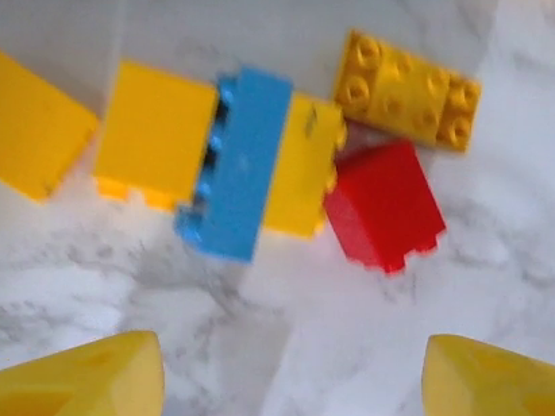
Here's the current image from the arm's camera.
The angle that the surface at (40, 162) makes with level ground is 1 deg.
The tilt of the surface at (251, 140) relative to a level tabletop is 1 deg.
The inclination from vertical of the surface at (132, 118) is 89 deg.
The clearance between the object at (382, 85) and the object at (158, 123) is 1.9 in.
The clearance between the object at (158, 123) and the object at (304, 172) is 0.9 in.
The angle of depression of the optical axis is 72 deg.
